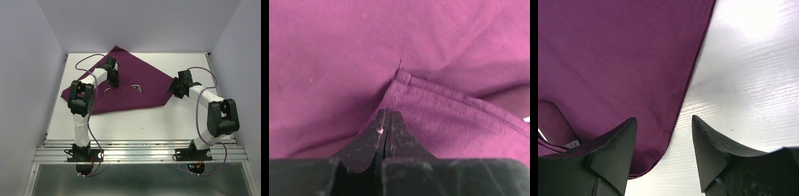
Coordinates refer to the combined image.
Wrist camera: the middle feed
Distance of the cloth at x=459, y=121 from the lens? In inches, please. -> 5.9in.
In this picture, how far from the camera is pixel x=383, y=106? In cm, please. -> 15.2cm.
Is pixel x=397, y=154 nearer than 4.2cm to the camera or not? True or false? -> False.
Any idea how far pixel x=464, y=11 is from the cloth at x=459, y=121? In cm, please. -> 6.9cm.
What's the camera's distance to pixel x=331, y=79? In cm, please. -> 15.0cm.
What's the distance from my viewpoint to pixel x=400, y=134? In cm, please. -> 10.1cm.
